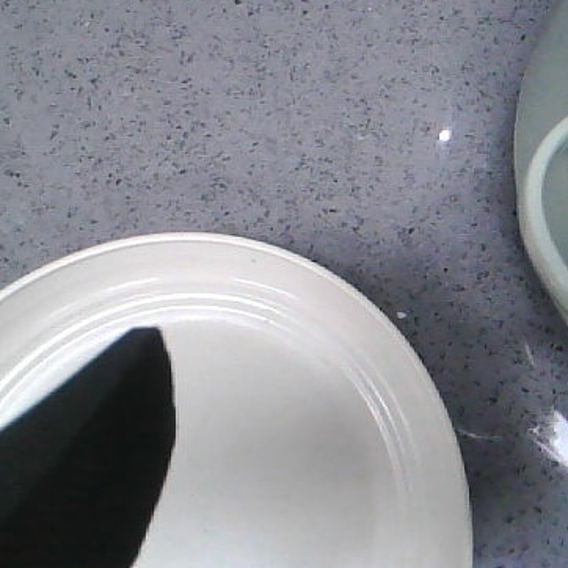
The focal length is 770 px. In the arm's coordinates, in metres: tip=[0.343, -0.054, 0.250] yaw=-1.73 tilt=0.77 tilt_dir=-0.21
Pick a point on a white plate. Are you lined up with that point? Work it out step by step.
White plate: pixel (317, 468)
Where the gripper would land, going straight down: (359, 437)
Error right in the image ~ -0.015 m
Error up in the image ~ -0.009 m
Image right, in the arm's axes = (cos(yaw), sin(yaw)) = (cos(-1.73), sin(-1.73)) = (-0.159, -0.987)
Image up, in the arm's axes = (-sin(yaw), cos(yaw)) = (0.987, -0.159)
Move = error right * image right + error up * image up = -0.015 * (-0.159, -0.987) + (-0.009) * (0.987, -0.159) = (-0.006, 0.016) m
New position = tip + move = (0.343, -0.054) + (-0.006, 0.016) = (0.337, -0.038) m
Length of the move = sqrt((-0.006)**2 + 0.016**2) = 0.017 m
Lined up (within 0.02 m)? 0.017 < 0.02, so yes
